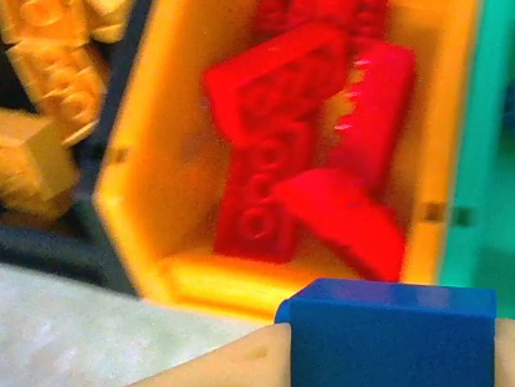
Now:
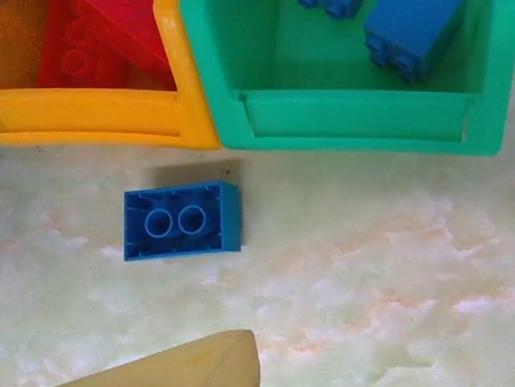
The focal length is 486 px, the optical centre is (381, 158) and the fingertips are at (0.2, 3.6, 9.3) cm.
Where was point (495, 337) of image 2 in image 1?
out of view
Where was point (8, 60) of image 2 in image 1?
[192, 217]
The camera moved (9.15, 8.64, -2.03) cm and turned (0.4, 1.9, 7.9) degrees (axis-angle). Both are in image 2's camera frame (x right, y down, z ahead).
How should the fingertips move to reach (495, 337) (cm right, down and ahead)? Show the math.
Same point in image 1: out of view, so can't triangulate
Depth by eye: about 21.5 cm
Right of the camera = (x - centre x) * depth / focal length = (495 - 381) * 21.5 / 486 = 5.0 cm
Down from the camera = (y - centre y) * depth / focal length = (337 - 158) * 21.5 / 486 = 7.9 cm
From the fingertips = (right, down, depth) - fingertips = (5.0, 7.9, 21.5) - (0.2, 3.6, 9.3) = (4.8, 4.3, 12.2) cm
Would the fingertips close on that exact spot? no
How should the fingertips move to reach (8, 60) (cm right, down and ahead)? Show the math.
Same point in image 1: (192, 217)
Lens distortion: small
With the camera's turn undone = (192, 217) rotated by (-0.4, -1.9, -7.9) degrees = (183, 248)
Parallax in y = 248 - 60 = 188 px
Pixels from centre = 248 - 158 = 90 px
Depth = (focal length * move down - pixels from centre * move ahead) / parallax = (486 * 8.64 - 90 * (-2.03)) / 188 = (4199.04 - (-182.7)) / 188 = 4381.74 / 188 = 23.3 cm
Right of the camera: about -18.2 cm
Down from the camera: about -4.8 cm
From the fingertips = (right, down, depth) - fingertips = (-18.2, -4.8, 23.3) - (0.2, 3.6, 9.3) = (-18.4, -8.4, 14.0) cm
Would the fingertips close on that exact spot? no
